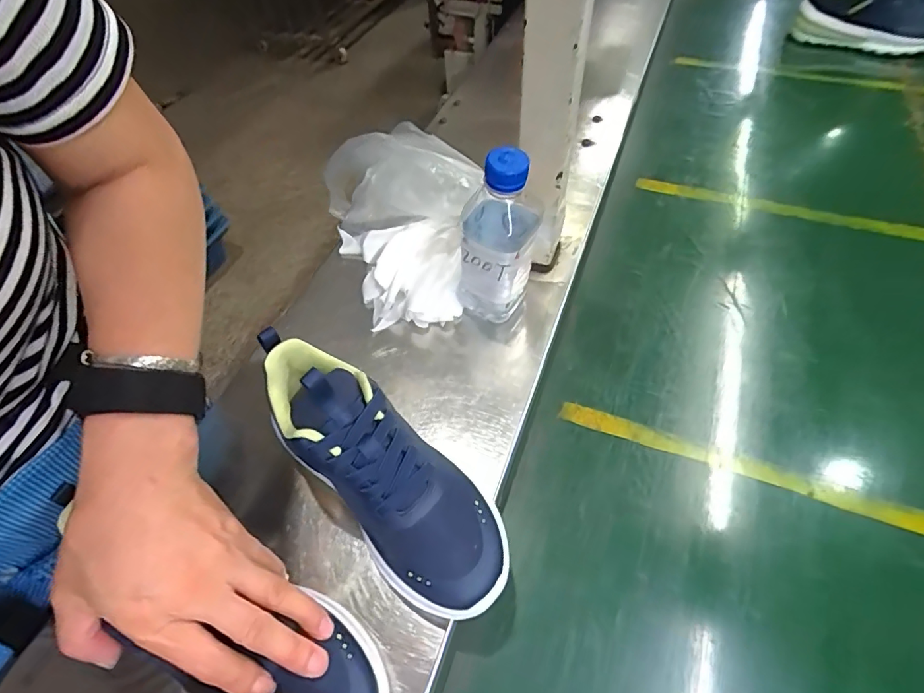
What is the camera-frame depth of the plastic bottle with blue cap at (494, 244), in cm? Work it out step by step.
Opposite edges: (517, 148), (480, 318)
Physical size parallel to the image plane ~ 15.3 cm
Size in the image = sqrt((517 - 480)**2 + (318 - 148)**2) = 174 px
Focal length ~ 480 px
Depth = focal length * physical size / size in the image = 480 * 15.3 / 174 = 42.2 cm
